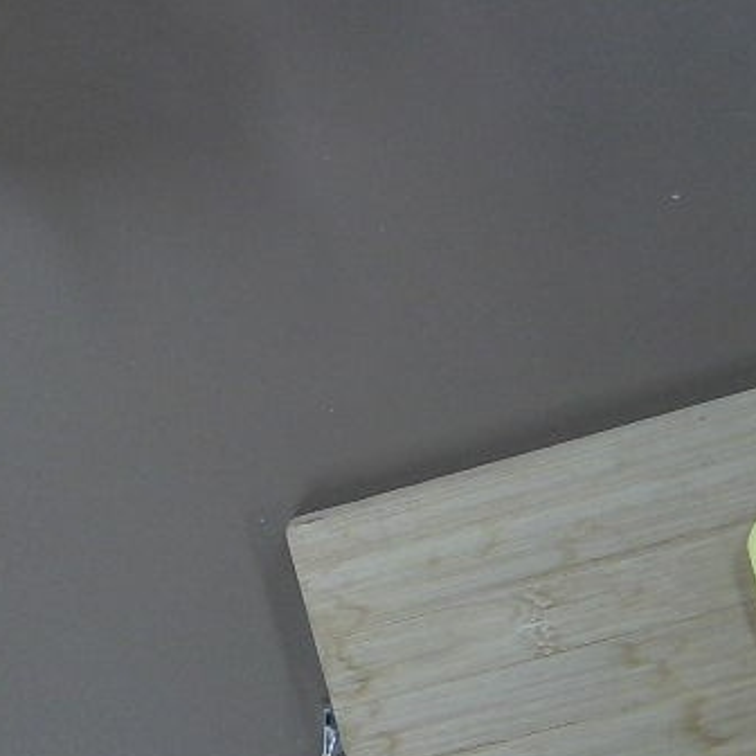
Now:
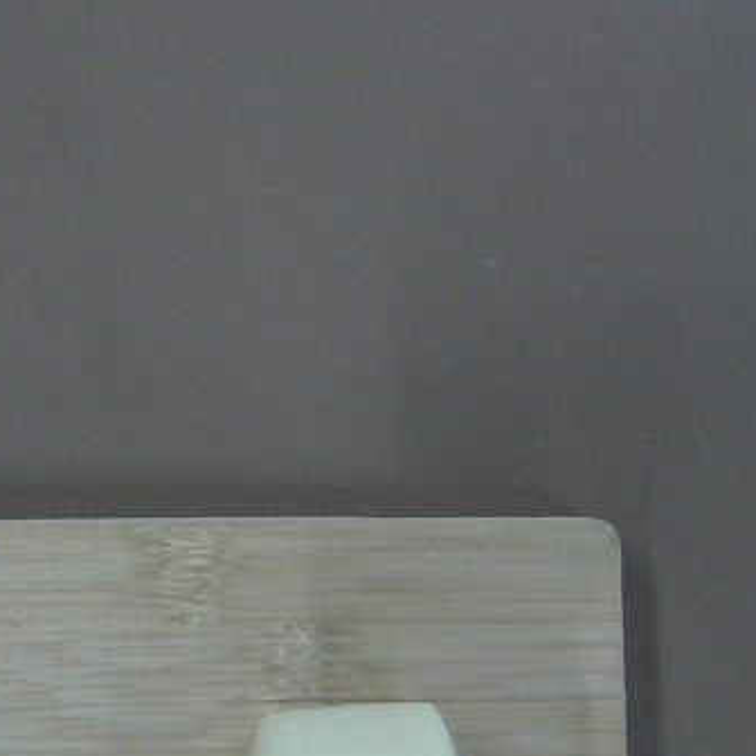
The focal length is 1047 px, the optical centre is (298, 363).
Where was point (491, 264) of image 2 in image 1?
out of view
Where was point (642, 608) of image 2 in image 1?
out of view
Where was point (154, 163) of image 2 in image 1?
out of view
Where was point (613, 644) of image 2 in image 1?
out of view
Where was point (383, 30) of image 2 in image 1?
out of view
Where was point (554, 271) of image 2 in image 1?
out of view
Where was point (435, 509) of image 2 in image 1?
out of view
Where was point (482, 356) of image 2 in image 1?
out of view
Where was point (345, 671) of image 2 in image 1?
out of view
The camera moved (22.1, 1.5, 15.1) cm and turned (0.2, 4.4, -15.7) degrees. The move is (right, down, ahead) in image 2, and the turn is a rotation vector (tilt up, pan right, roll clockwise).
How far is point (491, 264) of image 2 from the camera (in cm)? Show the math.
In image 1: out of view, so can't triangulate
Depth: about 22.7 cm
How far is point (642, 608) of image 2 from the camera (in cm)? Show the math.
In image 1: out of view, so can't triangulate
Depth: about 22.1 cm
